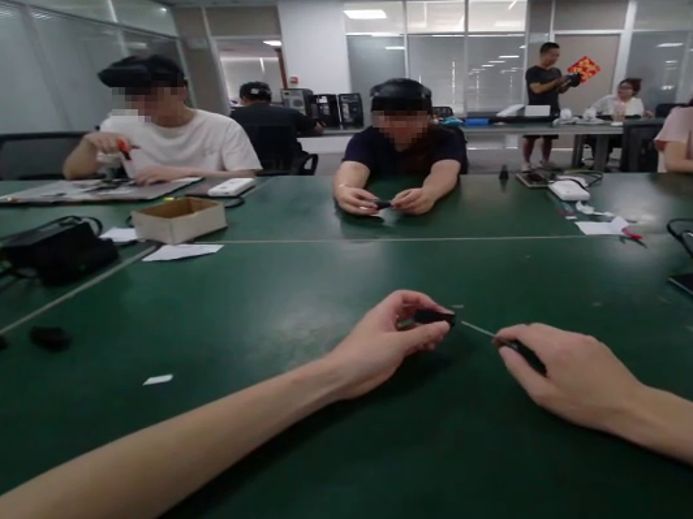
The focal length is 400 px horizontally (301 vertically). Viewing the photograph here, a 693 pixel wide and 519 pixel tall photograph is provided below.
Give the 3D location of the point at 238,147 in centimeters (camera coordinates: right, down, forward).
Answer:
(-40.2, -55.8, 155.4)

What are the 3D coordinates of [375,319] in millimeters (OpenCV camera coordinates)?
(31, 73, 416)

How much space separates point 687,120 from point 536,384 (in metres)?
1.50

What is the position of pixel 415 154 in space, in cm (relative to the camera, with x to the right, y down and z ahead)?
(20.8, -42.9, 119.1)

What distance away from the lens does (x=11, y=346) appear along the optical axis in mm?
570

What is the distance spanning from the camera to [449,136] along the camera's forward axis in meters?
1.19

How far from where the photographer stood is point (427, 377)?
414 millimetres

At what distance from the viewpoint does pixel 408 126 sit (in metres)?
1.14

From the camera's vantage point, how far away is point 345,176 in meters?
1.08

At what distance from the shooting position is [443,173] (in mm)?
1032

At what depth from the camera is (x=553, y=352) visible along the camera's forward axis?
337 millimetres

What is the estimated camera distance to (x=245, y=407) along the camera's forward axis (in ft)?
1.15

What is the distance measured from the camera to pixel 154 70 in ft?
4.40
